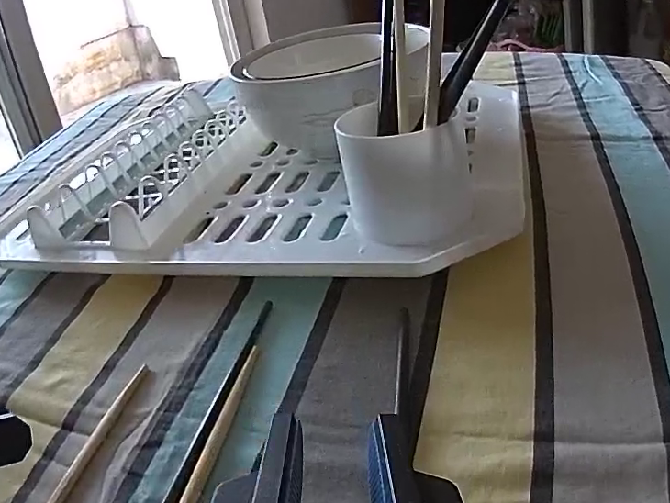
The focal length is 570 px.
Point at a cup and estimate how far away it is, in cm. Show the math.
Position in the image: (407, 182)
Opposite edges: (344, 180), (469, 167)
Apparent size = √((469 - 344)² + (180 - 167)²) = 126 px
True size ≈ 6.5 cm
Distance = focal length × true size / apparent size = 570 × 6.5 / 126 = 29.4 cm
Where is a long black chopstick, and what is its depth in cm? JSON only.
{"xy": [459, 79], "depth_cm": 24.4}
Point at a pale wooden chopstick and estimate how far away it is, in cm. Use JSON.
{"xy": [117, 406], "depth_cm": 24.4}
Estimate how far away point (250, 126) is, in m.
0.476
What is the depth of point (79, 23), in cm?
211.3
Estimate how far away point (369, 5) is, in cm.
157.9
